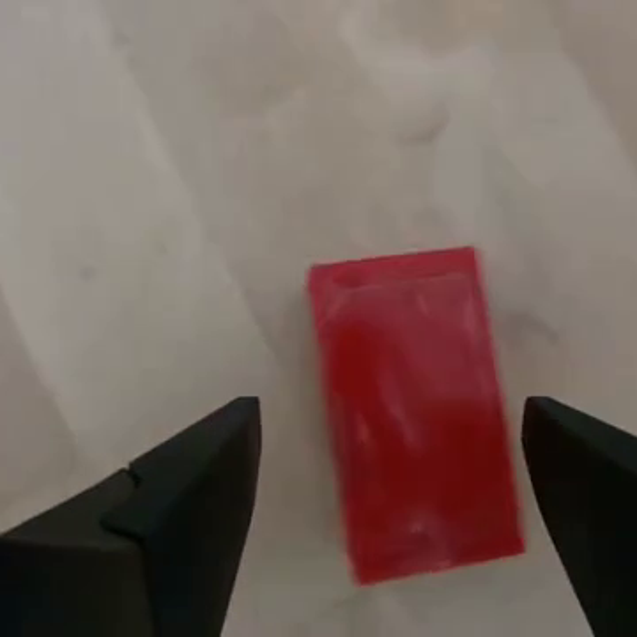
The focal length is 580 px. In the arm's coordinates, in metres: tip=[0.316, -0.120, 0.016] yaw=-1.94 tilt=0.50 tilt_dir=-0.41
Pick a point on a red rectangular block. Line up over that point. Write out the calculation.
Red rectangular block: pixel (413, 416)
Going straight down, the gripper lands at: (391, 417)
Error right in the picture ≈ 0.004 m
Error up in the picture ≈ 0.001 m
Picture right, in the arm's axes = (cos(yaw), sin(yaw)) = (cos(-1.94), sin(-1.94)) = (-0.361, -0.933)
Picture up, in the arm's axes = (-sin(yaw), cos(yaw)) = (0.933, -0.361)
Move = error right · picture right + error up · picture up = 0.004 · (-0.361, -0.933) + 0.001 · (0.933, -0.361) = (-0.001, -0.004) m
Target = tip + move = (0.316, -0.120) + (-0.001, -0.004) = (0.315, -0.124) m
Length of the move = √((-0.001)² + (-0.004)²) = 0.004 m
Lined up already (within 0.02 m)? 0.004 < 0.02, so yes
